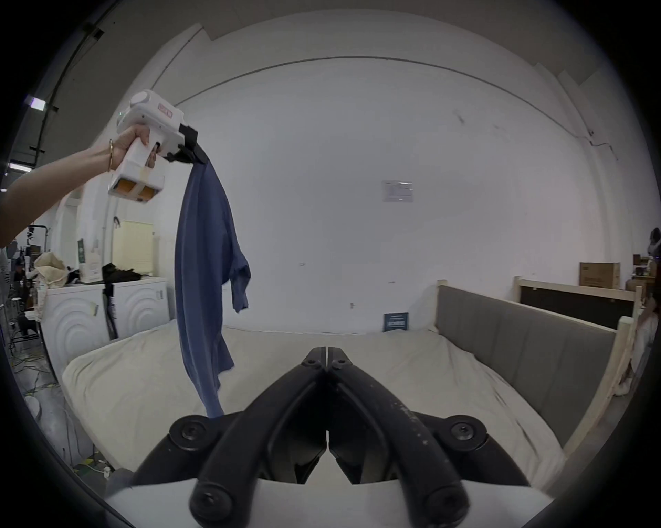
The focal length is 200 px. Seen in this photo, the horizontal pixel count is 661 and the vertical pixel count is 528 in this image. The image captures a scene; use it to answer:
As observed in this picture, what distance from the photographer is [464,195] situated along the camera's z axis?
3.986 ft

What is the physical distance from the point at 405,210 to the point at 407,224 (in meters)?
0.10

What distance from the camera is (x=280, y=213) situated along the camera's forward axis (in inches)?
52.35

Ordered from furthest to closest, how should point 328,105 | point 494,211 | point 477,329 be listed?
point 328,105 > point 494,211 > point 477,329

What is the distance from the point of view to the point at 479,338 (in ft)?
2.09

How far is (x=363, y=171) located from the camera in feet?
4.19

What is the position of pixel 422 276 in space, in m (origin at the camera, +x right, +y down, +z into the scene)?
(0.631, 0.080, 1.250)

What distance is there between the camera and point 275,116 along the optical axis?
1.33 m

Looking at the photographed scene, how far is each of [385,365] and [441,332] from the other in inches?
19.81

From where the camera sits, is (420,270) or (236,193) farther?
(236,193)

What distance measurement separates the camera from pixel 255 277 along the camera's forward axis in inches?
52.91

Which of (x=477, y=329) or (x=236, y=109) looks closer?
(x=477, y=329)

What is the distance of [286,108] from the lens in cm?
132.7

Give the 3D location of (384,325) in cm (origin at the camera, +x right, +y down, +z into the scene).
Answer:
(36.7, 41.4, 126.8)

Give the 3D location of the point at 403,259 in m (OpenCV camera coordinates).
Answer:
(0.492, -0.038, 1.261)

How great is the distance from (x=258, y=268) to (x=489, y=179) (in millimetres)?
2003

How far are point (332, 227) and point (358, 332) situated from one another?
74.0cm

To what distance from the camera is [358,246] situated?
1.29 m

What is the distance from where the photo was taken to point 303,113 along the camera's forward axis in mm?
1313

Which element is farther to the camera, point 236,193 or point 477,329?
point 236,193

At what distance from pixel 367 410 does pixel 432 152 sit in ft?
5.55

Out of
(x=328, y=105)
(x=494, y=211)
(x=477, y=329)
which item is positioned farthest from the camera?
(x=328, y=105)

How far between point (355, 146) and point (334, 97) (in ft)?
1.94
